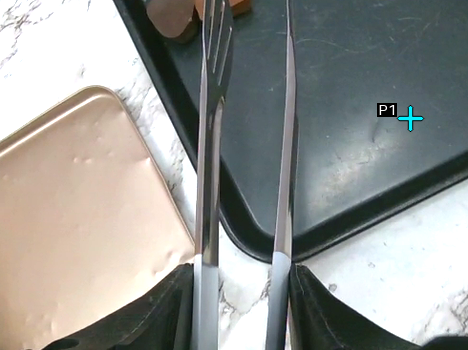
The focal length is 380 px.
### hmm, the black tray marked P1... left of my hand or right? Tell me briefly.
The black tray marked P1 lies to the gripper's right.

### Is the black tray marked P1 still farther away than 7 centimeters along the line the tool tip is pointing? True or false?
true

